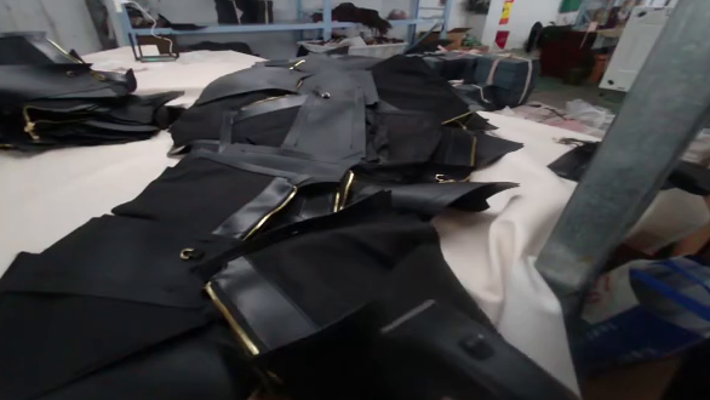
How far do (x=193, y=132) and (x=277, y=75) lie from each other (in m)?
0.251

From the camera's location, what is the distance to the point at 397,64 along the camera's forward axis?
82.7 centimetres

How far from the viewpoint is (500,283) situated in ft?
1.454

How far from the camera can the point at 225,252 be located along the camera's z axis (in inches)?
16.96

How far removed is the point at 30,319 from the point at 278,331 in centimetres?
28.2

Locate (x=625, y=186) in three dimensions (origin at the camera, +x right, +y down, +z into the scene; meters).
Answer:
(0.238, -0.017, 0.335)

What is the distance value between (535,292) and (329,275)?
0.744 ft

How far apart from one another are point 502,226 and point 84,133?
91.9 cm

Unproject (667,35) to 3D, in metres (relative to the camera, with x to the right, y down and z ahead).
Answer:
(0.227, -0.157, 0.256)

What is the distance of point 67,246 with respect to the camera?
0.502 metres

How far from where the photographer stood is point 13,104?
0.783 metres

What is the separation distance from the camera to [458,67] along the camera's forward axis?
2022 mm

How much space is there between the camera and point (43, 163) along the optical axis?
757 millimetres

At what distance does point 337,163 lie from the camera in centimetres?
61.4

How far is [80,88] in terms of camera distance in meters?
0.897

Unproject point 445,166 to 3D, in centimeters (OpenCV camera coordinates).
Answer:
(15.9, -8.0, 65.9)

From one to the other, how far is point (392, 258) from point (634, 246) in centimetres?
90.9
